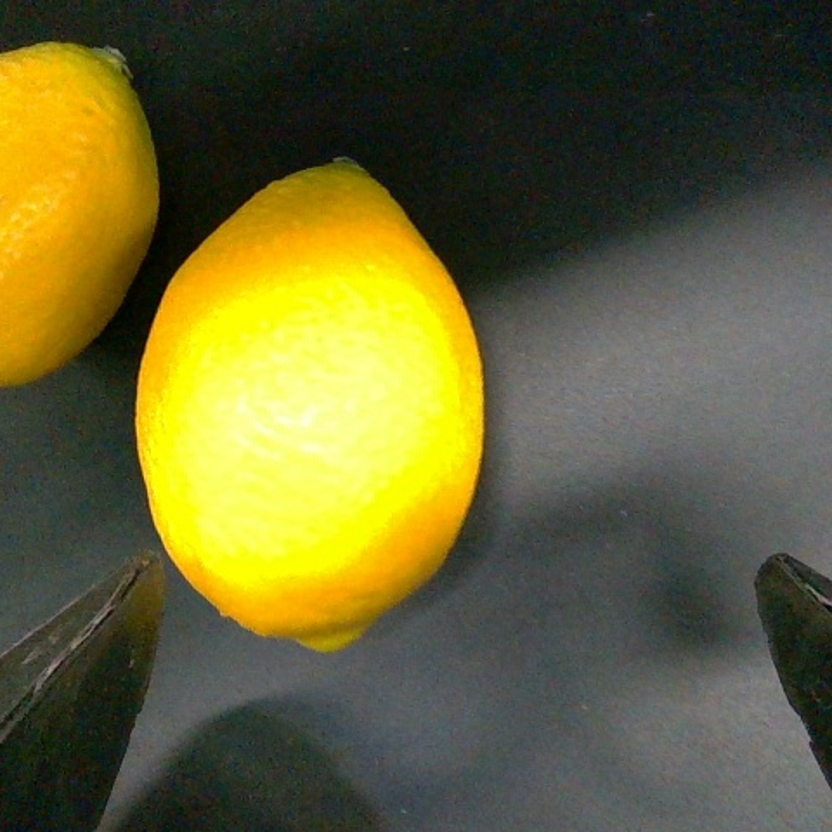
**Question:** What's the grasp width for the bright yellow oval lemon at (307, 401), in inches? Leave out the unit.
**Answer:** 2.7

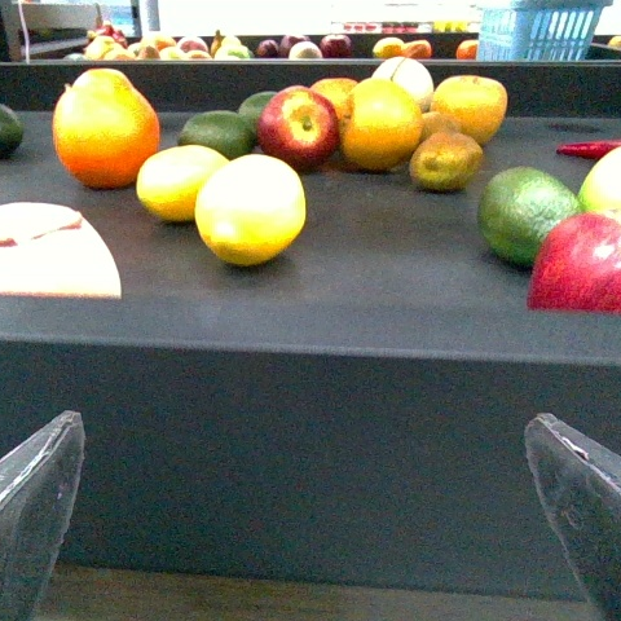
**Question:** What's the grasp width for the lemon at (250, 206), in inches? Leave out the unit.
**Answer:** 3.1

